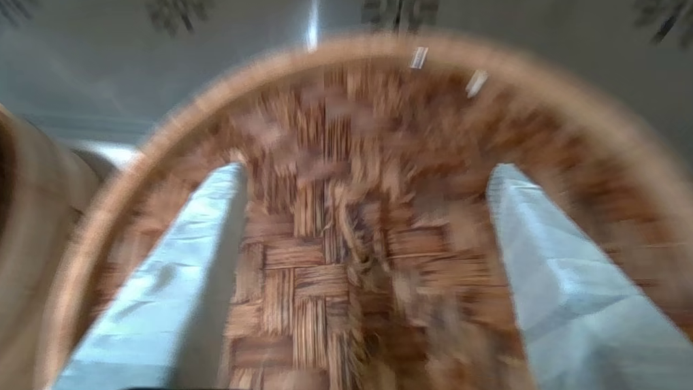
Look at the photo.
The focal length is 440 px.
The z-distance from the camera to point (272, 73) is 8.4 in.
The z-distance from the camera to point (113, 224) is 7.7 in.
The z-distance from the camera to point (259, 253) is 7.4 in.
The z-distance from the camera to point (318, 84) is 8.4 in.
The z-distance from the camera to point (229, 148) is 8.3 in.
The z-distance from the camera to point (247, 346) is 6.8 in.
